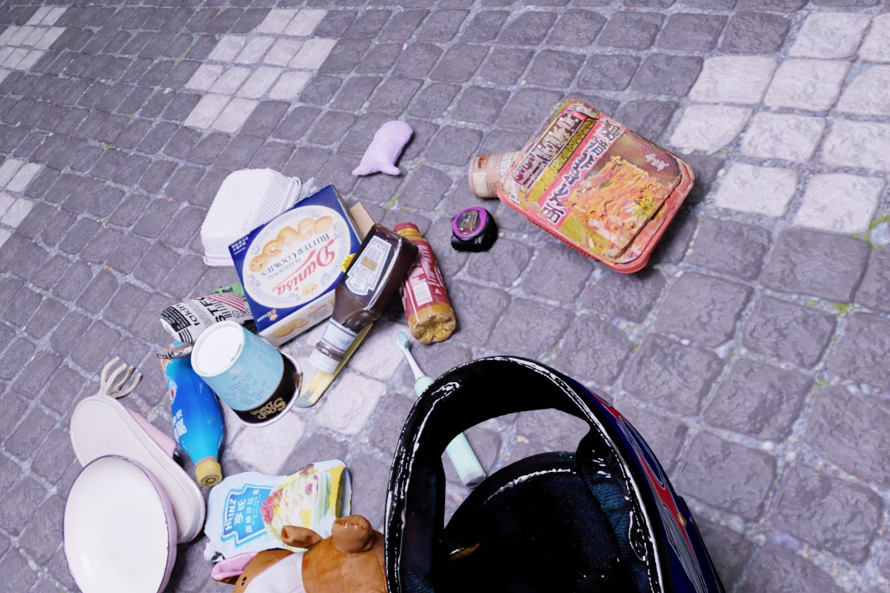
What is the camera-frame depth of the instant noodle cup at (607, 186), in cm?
88.2
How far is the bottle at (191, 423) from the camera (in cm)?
100.1
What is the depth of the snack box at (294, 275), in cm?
106.0
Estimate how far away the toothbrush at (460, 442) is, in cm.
87.1
